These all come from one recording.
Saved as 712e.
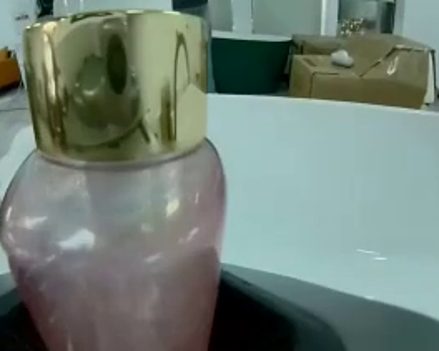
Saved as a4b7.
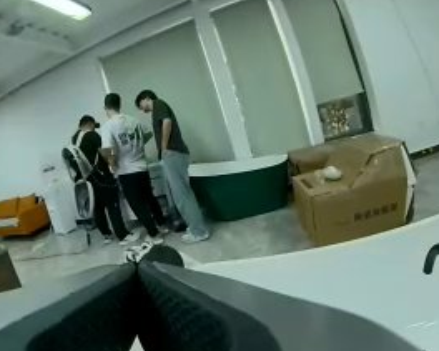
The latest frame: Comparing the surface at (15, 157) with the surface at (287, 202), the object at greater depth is the surface at (15, 157).
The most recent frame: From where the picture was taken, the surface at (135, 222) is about 303.4 cm away.
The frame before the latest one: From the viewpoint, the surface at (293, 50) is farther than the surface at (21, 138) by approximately 112.5 cm.
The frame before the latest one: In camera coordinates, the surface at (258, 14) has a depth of 242.4 cm.
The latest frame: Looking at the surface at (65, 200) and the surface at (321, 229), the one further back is the surface at (65, 200).
